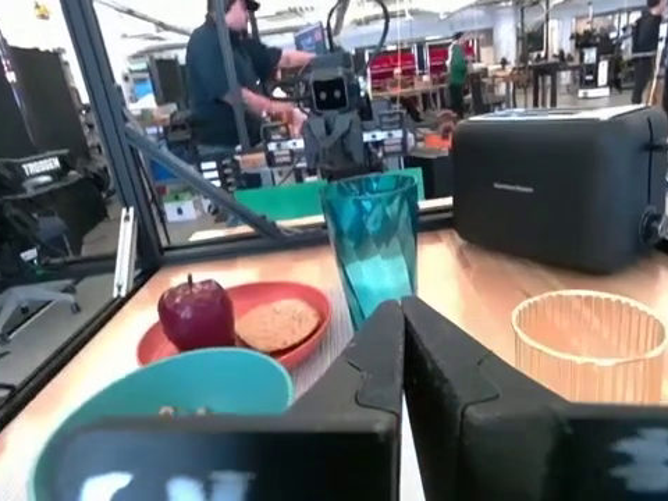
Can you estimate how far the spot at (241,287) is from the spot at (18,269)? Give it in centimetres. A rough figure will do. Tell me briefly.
52 centimeters

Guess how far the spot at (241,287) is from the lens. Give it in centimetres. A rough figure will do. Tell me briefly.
It's 57 centimeters away.

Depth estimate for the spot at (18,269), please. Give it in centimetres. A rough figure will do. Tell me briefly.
Around 82 centimeters.

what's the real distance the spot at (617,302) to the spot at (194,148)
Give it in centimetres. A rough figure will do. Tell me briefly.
They're about 226 centimeters apart.

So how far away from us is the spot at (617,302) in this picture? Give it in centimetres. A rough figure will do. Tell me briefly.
I'd estimate 27 centimeters.

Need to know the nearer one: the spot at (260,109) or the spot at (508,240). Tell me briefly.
The spot at (508,240) is nearer the lens.

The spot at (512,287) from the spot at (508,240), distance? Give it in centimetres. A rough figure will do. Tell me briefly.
Best guess: 9 centimeters.

